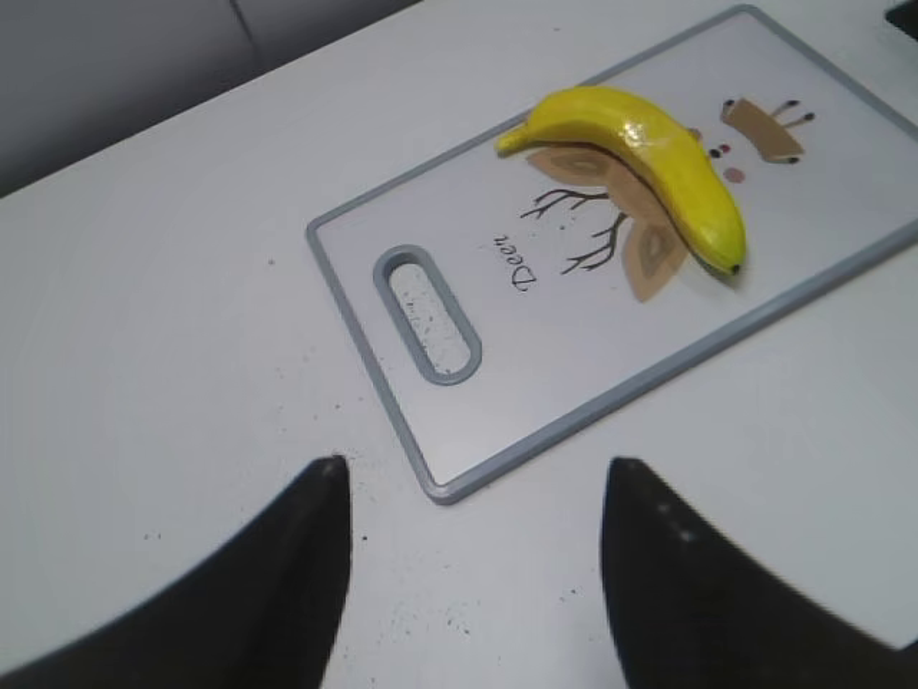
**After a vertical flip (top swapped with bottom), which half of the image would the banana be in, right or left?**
right

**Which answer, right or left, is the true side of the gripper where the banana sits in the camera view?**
right

